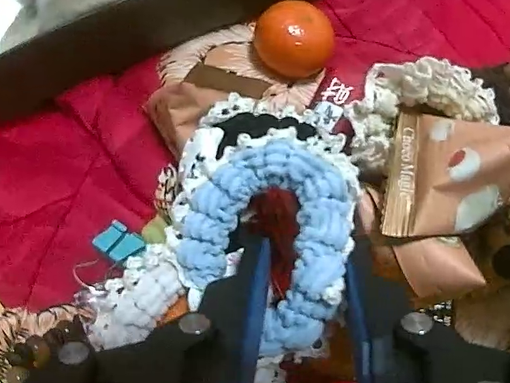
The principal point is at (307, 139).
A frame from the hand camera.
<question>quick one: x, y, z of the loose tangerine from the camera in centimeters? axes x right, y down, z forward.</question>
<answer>(-0.4, -4.4, 16.9)</answer>
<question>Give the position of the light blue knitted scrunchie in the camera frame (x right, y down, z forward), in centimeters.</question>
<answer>(-1.0, 2.4, 11.6)</answer>
